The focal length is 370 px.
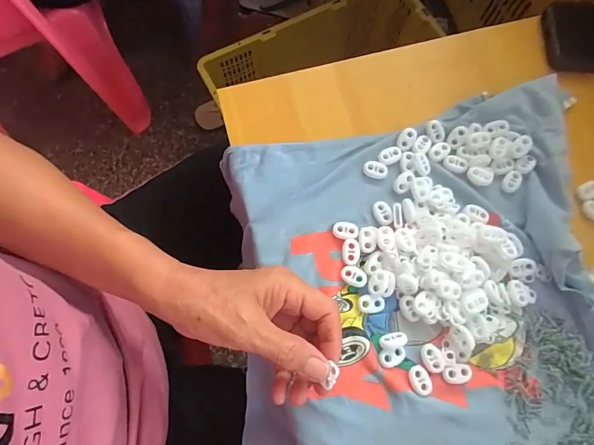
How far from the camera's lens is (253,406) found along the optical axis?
1.159 feet

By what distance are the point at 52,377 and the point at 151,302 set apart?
0.07 metres

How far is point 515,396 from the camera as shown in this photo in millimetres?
292

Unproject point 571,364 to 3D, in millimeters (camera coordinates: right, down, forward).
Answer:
(221, 114, 294)

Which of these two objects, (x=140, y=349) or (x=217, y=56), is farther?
(x=217, y=56)

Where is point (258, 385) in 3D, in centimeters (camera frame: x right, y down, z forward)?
(-3.8, 16.2, 36.3)

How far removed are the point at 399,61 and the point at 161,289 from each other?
1.070 feet

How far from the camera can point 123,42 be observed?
2.953 ft

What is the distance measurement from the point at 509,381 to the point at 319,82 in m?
0.32

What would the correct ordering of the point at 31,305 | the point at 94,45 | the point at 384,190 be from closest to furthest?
1. the point at 31,305
2. the point at 384,190
3. the point at 94,45

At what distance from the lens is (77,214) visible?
280 millimetres

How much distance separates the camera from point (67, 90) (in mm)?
1018

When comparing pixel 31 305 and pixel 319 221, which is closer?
pixel 31 305

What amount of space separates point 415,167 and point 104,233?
0.27m

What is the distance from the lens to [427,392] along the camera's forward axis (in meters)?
0.29

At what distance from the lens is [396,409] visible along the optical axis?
290mm

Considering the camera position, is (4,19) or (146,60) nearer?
(4,19)

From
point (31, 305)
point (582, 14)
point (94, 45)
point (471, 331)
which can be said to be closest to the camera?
point (31, 305)

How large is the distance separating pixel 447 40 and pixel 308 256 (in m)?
0.27

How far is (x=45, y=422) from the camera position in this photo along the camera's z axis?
0.21 metres

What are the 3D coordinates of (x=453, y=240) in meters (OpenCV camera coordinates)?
(0.134, 0.015, 0.312)

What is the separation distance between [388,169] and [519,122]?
130 millimetres

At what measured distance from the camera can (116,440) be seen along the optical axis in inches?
11.35
